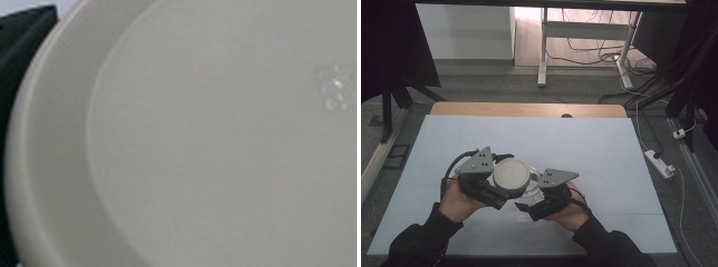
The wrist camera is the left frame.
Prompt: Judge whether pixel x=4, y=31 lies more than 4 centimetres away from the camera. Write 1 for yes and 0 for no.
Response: 1

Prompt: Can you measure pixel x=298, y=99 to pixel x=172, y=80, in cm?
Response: 1.7 centimetres or so.

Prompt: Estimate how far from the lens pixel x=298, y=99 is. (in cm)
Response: Estimated at 7.4 centimetres.

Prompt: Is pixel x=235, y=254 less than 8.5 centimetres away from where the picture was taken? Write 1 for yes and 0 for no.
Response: 1

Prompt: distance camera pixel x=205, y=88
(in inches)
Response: I'd estimate 3.1 inches.

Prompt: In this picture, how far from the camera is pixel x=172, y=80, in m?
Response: It's roughly 0.079 metres from the lens.

